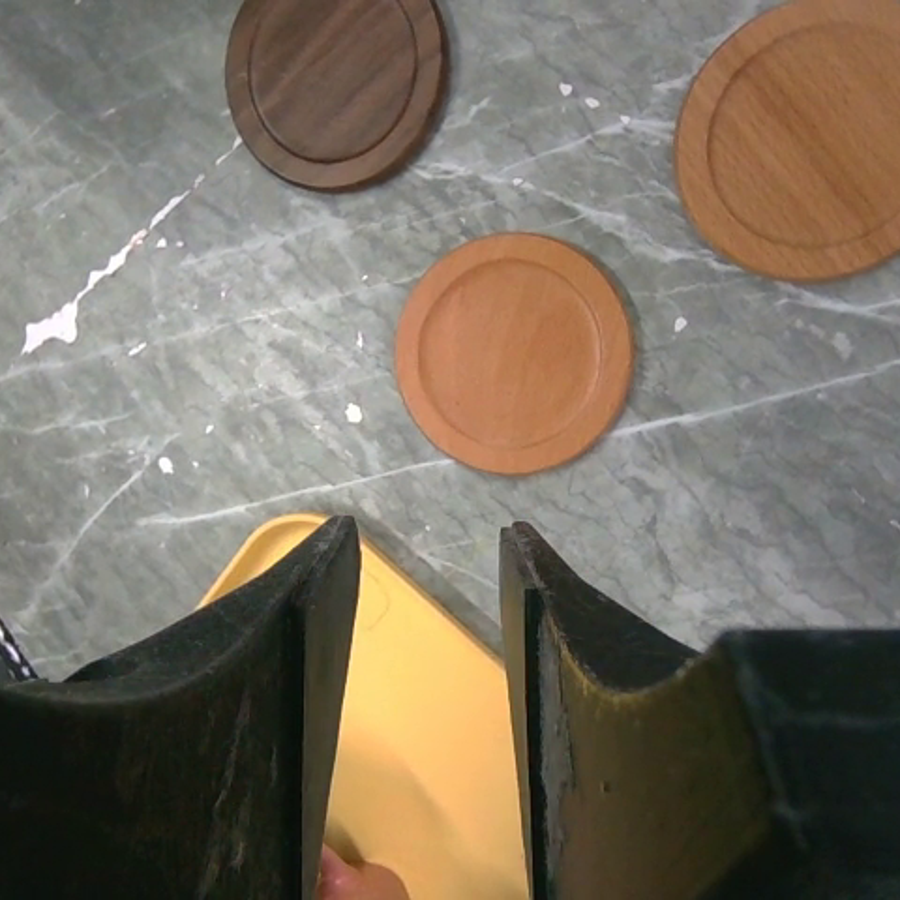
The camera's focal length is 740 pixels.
Would a move to the left bring the gripper in line with the wood-grained orange coasters at (516, 349)?
a) Yes
b) No
Answer:
b) No
i need the depth for the wood-grained orange coasters at (516, 349)
a) 27.5 centimeters
b) 44.8 centimeters
Answer:
a) 27.5 centimeters
